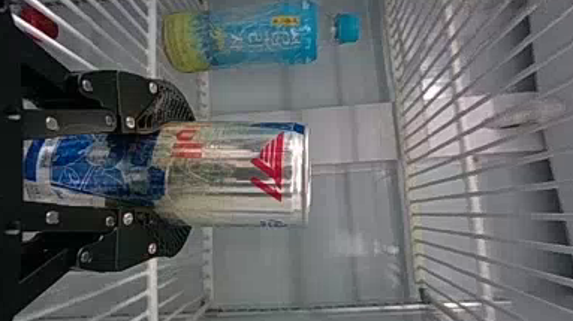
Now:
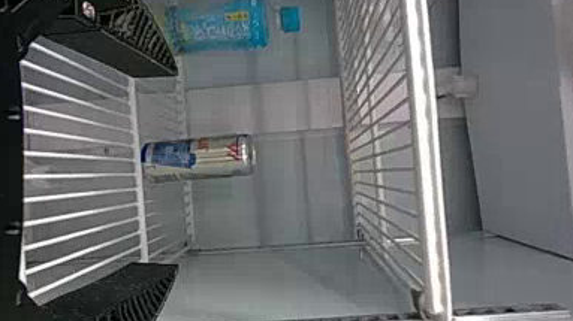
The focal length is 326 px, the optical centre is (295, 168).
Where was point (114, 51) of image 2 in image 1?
moved
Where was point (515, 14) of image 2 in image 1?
out of view
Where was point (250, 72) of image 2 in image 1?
[286, 96]
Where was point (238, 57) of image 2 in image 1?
[272, 79]
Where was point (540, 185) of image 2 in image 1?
out of view
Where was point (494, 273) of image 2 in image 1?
out of view
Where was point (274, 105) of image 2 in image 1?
[314, 133]
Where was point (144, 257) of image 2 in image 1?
out of view
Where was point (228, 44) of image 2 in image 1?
[271, 54]
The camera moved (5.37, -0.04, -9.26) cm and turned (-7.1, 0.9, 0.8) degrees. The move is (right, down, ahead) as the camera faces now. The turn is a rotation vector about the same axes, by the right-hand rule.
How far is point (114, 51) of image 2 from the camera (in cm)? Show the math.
Match in image 1: it moved, so can't triangulate
Depth ≈ 14.1 cm
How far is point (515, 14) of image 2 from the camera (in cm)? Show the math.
Match in image 1: out of view, so can't triangulate
Depth ≈ 39.7 cm
